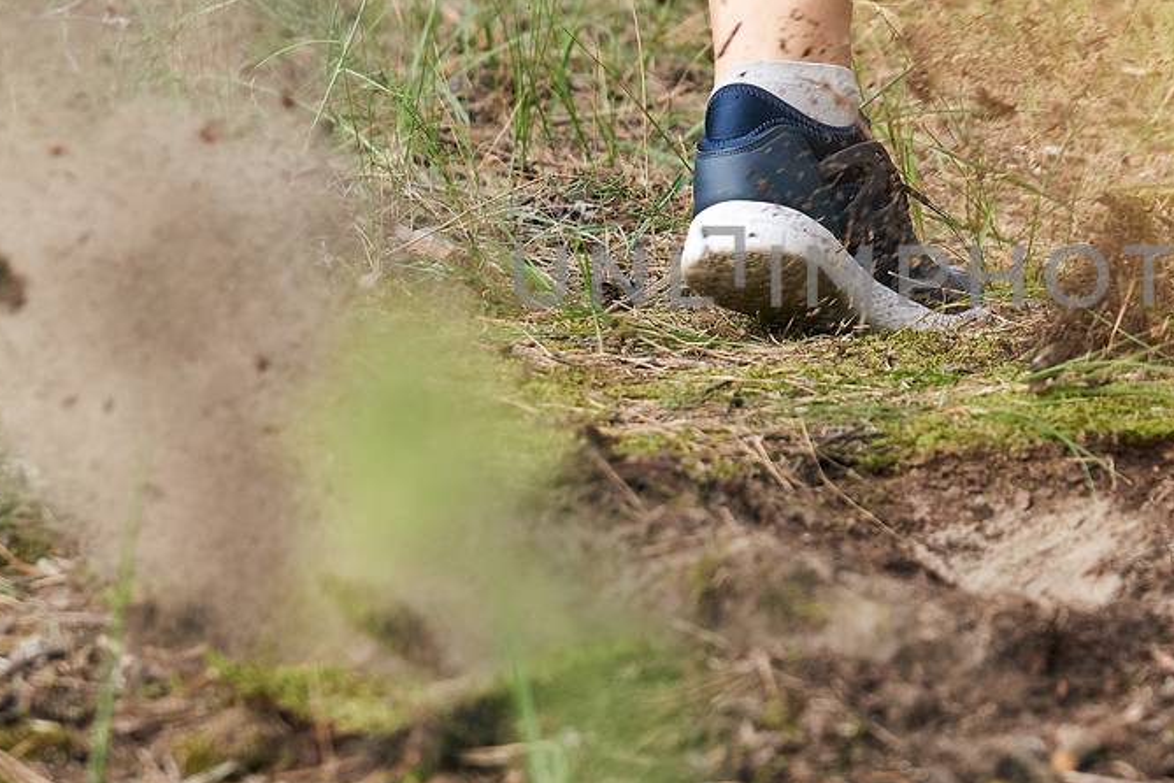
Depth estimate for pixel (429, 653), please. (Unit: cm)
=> 108.8 cm
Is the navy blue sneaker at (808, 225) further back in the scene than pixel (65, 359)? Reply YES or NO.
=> YES
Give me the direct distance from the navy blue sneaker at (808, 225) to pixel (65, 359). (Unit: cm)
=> 43.3 cm
